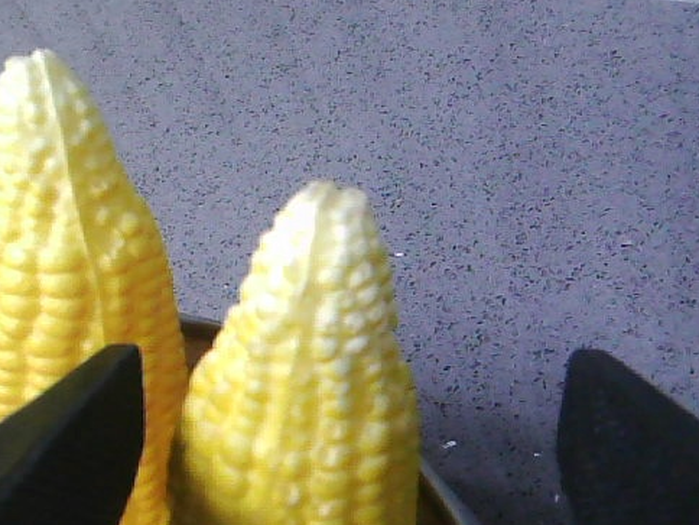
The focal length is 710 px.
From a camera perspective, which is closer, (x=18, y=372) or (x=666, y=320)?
(x=18, y=372)

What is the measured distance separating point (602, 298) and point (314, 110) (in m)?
0.20

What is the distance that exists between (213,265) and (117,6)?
28.6 cm

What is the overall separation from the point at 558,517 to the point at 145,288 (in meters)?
0.19

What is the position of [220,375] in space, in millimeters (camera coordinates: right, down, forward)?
(-20, 17, 111)

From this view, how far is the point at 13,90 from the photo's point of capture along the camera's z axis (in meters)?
0.14

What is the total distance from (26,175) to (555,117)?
29.4cm

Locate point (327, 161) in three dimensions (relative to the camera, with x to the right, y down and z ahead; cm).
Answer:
(-1.2, -5.7, 40.0)

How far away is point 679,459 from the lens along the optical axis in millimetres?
86

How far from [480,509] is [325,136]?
0.22 metres

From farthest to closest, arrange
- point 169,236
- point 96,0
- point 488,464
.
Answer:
point 96,0 → point 169,236 → point 488,464

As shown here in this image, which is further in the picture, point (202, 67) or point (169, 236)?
point (202, 67)

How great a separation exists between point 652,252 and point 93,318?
0.25 metres

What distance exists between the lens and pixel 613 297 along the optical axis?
30.8 centimetres

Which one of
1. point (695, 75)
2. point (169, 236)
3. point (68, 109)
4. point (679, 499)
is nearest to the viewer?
point (679, 499)

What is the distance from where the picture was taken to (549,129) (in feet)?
1.21

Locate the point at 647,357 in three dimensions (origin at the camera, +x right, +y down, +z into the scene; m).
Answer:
(0.119, 0.038, 0.290)

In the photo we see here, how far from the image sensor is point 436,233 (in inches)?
13.84

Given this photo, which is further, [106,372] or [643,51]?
[643,51]

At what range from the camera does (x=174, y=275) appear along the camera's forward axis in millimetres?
383

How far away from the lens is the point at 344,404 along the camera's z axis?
4.21 inches

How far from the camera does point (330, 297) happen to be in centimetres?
10.4

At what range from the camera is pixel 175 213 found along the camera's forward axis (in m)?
0.41
